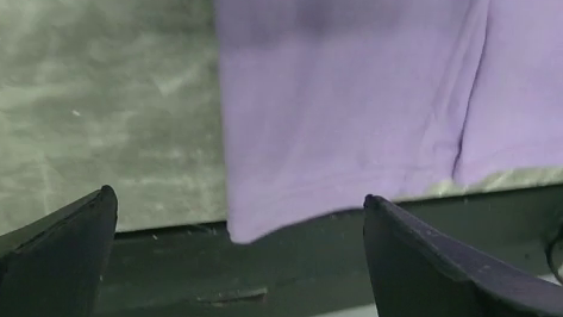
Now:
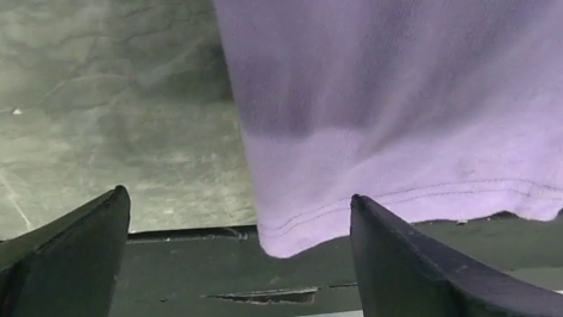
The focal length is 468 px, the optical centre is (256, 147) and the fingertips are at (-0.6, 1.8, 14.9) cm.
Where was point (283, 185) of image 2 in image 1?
[248, 169]
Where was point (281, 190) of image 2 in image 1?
[246, 174]
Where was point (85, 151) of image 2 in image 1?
[112, 148]
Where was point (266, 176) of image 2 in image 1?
[237, 159]
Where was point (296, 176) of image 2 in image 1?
[258, 162]
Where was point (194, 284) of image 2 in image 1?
[169, 288]
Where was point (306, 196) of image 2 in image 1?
[263, 181]
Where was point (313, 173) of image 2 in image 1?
[269, 159]
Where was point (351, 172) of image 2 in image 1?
[291, 160]
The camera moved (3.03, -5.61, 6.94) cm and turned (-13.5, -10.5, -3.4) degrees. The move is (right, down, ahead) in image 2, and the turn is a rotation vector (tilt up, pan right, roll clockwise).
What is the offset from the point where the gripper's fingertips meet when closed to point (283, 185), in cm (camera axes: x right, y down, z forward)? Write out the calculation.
Match in image 1: (248, 169)
Lens distortion: small
With the camera's turn undone = (248, 169) rotated by (13.5, 10.5, 3.4) degrees = (337, 59)
Shift in y = 59 - 185 = -126 px
Pixels from centre = 59 - 147 = -88 px
Depth = (focal length * move down - pixels from centre * move ahead) / shift = (468 * (-5.61) - (-88) * 6.94) / (-126) = (-2625.48 - (-610.72)) / (-126) = -2014.76 / (-126) = 16.0 cm
Right of the camera = (x - centre x) * depth / focal length = (283 - 256) * 16.0 / 468 = 0.9 cm
Down from the camera = (y - centre y) * depth / focal length = (185 - 147) * 16.0 / 468 = 1.3 cm
From the fingertips = (right, down, depth) - fingertips = (0.9, 1.3, 16.0) - (-0.6, 1.8, 14.9) = (1.5, -0.5, 1.1) cm
Between the fingers? maybe
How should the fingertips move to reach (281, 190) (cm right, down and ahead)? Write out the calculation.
Match in image 1: (246, 174)
Lens distortion: small
With the camera's turn undone = (246, 174) rotated by (13.5, 10.5, 3.4) degrees = (335, 64)
Shift in y = 64 - 190 = -126 px
Pixels from centre = 64 - 147 = -83 px
Depth = (focal length * move down - pixels from centre * move ahead) / shift = (468 * (-5.61) - (-83) * 6.94) / (-126) = (-2625.48 - (-576.02)) / (-126) = -2049.46 / (-126) = 16.3 cm
Right of the camera = (x - centre x) * depth / focal length = (281 - 256) * 16.3 / 468 = 0.9 cm
Down from the camera = (y - centre y) * depth / focal length = (190 - 147) * 16.3 / 468 = 1.5 cm
From the fingertips = (right, down, depth) - fingertips = (0.9, 1.5, 16.3) - (-0.6, 1.8, 14.9) = (1.5, -0.3, 1.4) cm
Between the fingers? maybe
